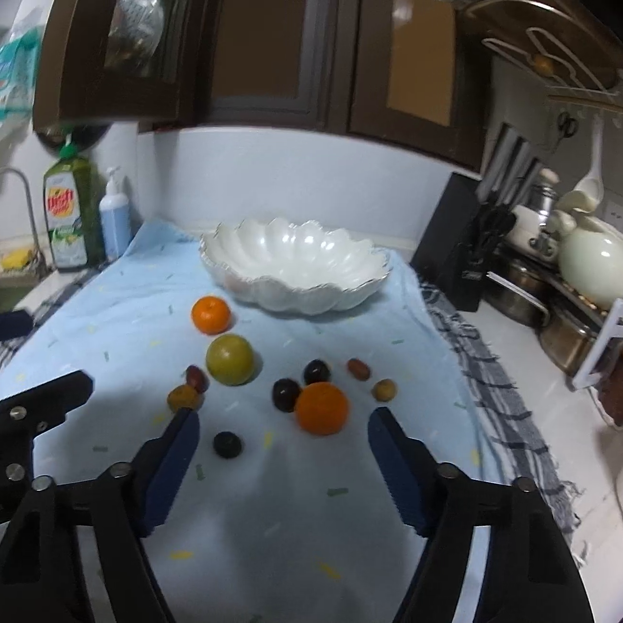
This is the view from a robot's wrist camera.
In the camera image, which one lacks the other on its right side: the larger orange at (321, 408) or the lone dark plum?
the larger orange
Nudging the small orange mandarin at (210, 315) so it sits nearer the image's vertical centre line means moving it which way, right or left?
right
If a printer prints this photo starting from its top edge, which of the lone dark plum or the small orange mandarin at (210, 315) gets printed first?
the small orange mandarin
